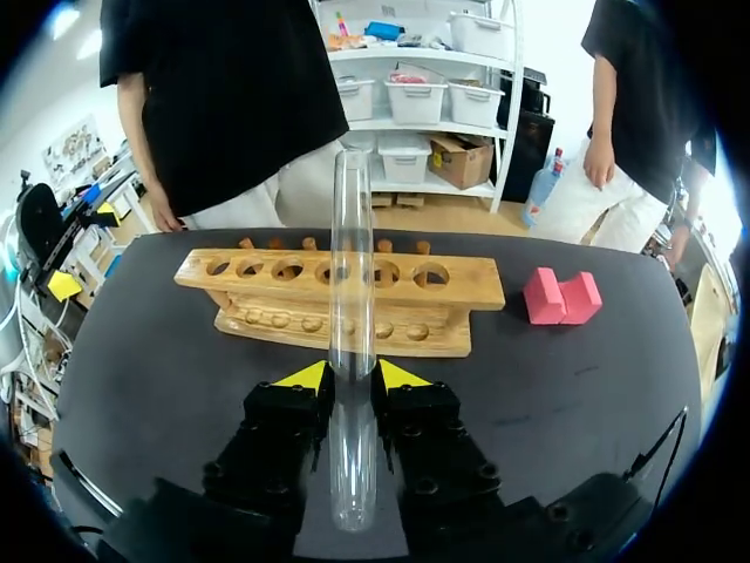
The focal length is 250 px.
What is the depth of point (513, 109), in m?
0.916
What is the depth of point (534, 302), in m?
0.195
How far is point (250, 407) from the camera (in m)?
0.069
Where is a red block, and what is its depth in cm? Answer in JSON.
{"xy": [560, 296], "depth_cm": 17.5}
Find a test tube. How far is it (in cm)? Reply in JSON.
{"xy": [350, 293], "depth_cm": 10.0}
